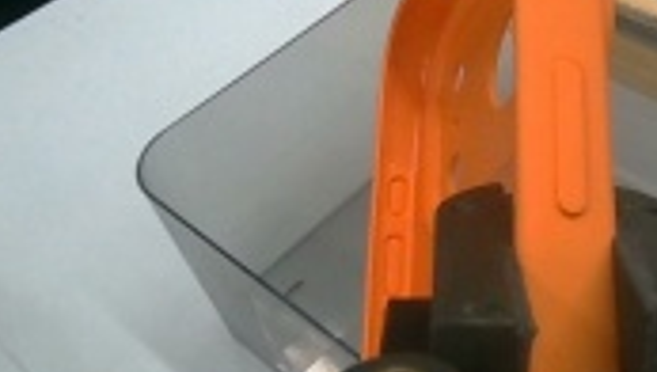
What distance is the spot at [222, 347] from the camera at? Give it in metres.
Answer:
Roughly 0.365 metres
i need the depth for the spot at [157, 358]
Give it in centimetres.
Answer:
Roughly 36.9 centimetres
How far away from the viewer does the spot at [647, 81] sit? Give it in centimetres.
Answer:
Roughly 41.4 centimetres
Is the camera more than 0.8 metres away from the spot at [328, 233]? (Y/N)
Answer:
N
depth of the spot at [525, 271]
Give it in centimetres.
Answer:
Roughly 8.6 centimetres
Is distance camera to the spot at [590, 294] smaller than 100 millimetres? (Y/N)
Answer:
Y
